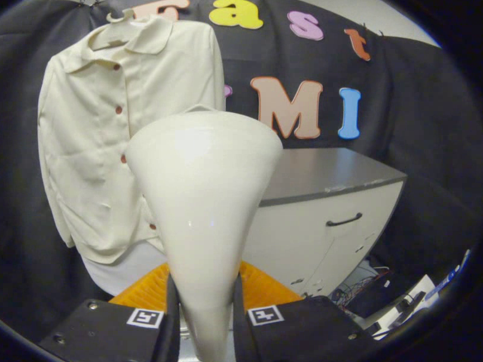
nearer to lens (pixel [311, 255] / pixel [95, 156]): Pixel [95, 156].
depth at pixel [354, 190]: 36.3 cm.
distance camera to pixel [199, 62]: 26.2 cm.
camera-to-pixel [144, 258] distance: 35.4 cm.
